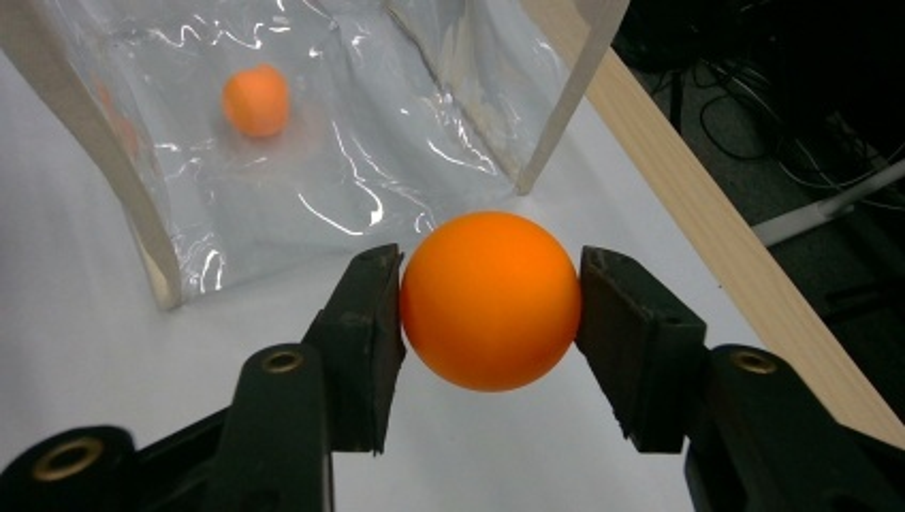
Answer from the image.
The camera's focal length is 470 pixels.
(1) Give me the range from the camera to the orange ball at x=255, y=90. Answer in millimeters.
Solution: Maybe 278 millimetres.
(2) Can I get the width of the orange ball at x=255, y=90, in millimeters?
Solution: I'd say 38 millimetres.
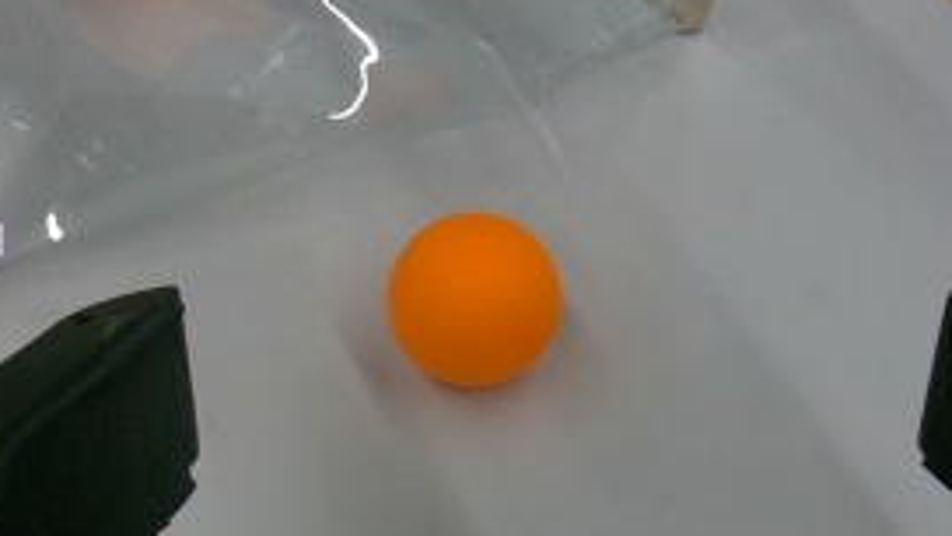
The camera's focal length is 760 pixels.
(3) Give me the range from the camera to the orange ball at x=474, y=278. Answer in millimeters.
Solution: Maybe 162 millimetres.
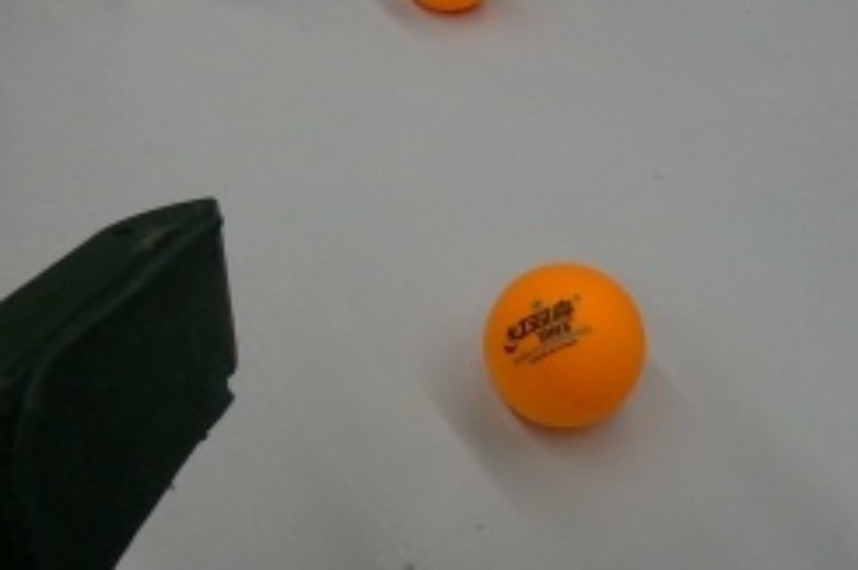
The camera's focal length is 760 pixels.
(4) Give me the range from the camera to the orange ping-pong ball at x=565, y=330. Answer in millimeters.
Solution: Maybe 172 millimetres.
